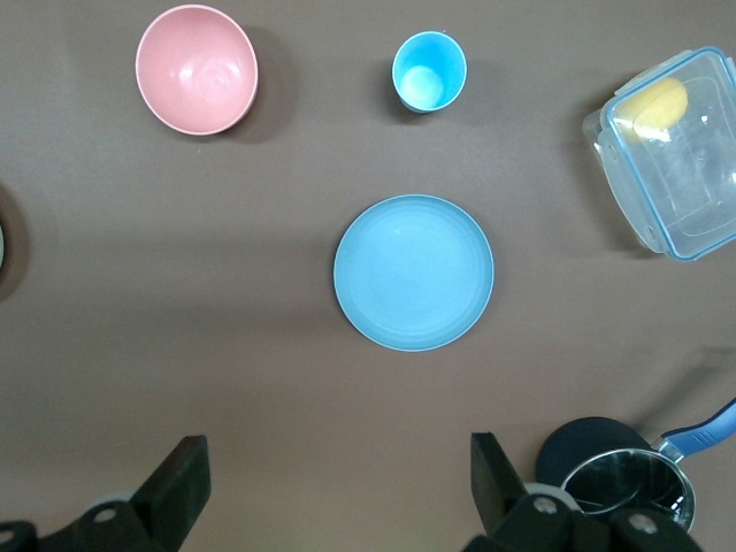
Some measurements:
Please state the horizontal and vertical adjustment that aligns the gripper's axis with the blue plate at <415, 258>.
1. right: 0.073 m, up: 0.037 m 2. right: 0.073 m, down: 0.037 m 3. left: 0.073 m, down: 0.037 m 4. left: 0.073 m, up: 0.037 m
1
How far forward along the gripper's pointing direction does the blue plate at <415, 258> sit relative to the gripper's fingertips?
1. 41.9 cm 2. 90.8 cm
1
